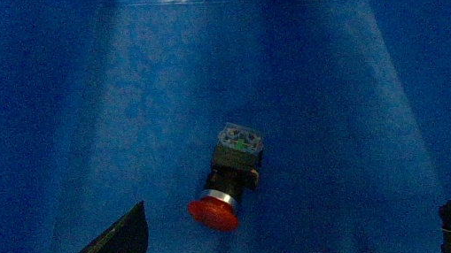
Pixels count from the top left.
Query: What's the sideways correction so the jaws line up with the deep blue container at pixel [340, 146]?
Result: right: 2.5 inches
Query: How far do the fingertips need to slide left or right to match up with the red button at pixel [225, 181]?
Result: left: 1.3 inches
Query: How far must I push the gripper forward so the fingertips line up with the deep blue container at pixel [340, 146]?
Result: 7.7 inches
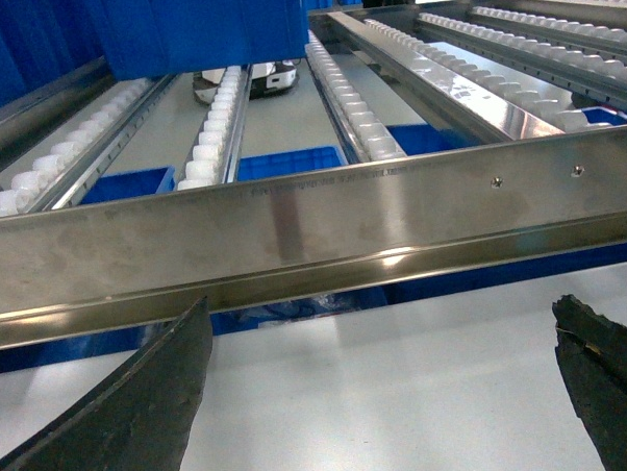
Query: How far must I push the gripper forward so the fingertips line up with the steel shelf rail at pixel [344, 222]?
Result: 6.1 inches
